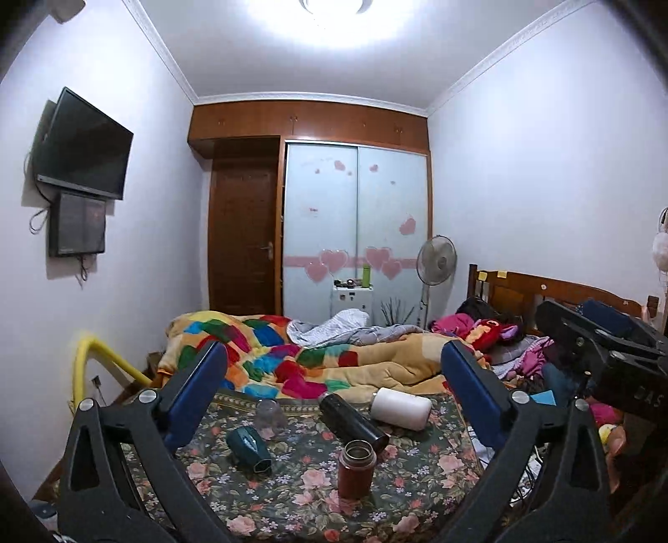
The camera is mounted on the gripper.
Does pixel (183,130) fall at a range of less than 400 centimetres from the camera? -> Yes.
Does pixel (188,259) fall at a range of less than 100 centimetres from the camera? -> No.
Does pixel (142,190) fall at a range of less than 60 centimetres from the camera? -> No.
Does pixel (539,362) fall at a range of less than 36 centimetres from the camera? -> No.
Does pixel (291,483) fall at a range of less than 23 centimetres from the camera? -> No.
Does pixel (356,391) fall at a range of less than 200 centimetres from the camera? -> Yes.
